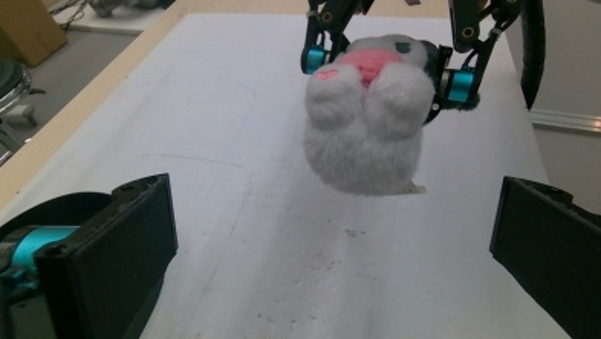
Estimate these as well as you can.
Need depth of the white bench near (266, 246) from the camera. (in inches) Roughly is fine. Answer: 11 inches
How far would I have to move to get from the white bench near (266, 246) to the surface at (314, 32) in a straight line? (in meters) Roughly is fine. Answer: 0.17 meters
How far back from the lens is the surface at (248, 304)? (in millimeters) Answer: 243 millimeters
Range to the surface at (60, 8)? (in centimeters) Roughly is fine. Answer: 218 centimeters
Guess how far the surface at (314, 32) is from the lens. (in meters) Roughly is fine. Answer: 0.18 meters
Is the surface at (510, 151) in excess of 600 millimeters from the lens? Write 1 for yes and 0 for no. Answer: 0
